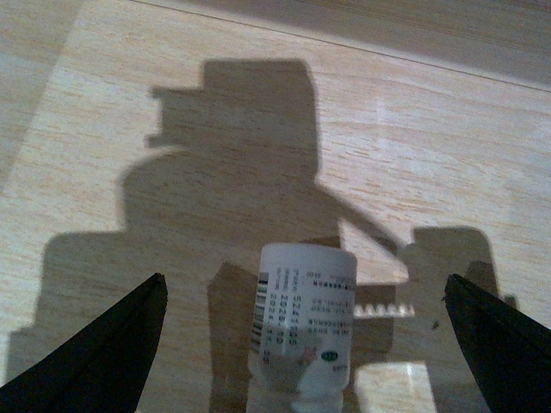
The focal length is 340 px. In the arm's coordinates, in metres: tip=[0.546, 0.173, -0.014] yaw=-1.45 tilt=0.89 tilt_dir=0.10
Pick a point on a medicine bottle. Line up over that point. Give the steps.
Medicine bottle: pixel (302, 335)
Spot straight below the gripper: (302, 287)
Offset right in the picture ≈ -0.001 m
Offset up in the picture ≈ -0.014 m
Picture right, in the arm's axes = (cos(yaw), sin(yaw)) = (cos(-1.45), sin(-1.45)) = (0.121, -0.993)
Picture up, in the arm's axes = (-sin(yaw), cos(yaw)) = (0.993, 0.121)
Move = offset right × picture right + offset up × picture up = -0.001 × (0.121, -0.993) + (-0.014) × (0.993, 0.121) = (-0.014, -0.001) m
Goal = tip + move = (0.546, 0.173) + (-0.014, -0.001) = (0.532, 0.172) m
Length of the move = √((-0.014)² + (-0.001)²) = 0.014 m
Lined up to begin with (within 0.02 m)? 0.014 < 0.02, so yes
